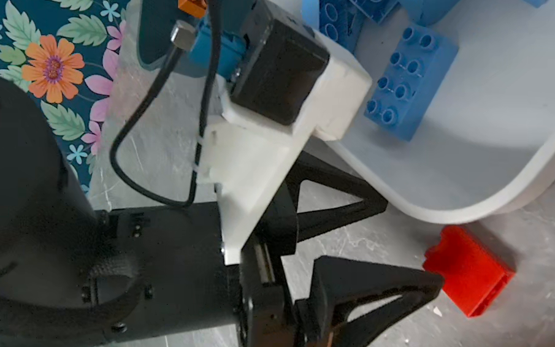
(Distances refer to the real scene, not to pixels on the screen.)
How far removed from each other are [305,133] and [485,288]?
13.3 centimetres

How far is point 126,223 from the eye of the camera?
0.623 ft

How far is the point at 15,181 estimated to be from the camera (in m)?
0.12

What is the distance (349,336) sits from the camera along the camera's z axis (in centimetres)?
19.0

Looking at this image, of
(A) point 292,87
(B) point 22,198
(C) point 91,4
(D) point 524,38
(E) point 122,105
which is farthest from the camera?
(C) point 91,4

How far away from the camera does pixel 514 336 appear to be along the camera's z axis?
20.4 cm

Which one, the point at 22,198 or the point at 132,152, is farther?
the point at 132,152

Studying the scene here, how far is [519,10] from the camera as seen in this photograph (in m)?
0.23

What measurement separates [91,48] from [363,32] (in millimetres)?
632

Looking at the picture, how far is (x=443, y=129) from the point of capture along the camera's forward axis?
0.25m

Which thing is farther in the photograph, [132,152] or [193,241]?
[132,152]

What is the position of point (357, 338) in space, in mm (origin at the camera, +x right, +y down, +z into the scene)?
(39, 74, 190)

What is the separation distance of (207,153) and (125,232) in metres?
0.05

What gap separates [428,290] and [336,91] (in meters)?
0.11

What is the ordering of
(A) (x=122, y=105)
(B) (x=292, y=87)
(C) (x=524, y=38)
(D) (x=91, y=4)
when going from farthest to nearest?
(D) (x=91, y=4), (A) (x=122, y=105), (C) (x=524, y=38), (B) (x=292, y=87)

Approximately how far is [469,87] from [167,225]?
19.1 centimetres

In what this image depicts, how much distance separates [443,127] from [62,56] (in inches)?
28.52

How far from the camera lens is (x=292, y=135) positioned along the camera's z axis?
0.15m

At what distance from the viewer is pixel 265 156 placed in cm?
15.8

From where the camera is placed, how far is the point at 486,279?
0.21m

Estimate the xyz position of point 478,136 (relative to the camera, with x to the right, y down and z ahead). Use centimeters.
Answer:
(12.1, -2.1, 23.6)

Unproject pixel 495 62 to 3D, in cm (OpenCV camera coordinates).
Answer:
(13.2, -6.2, 23.7)
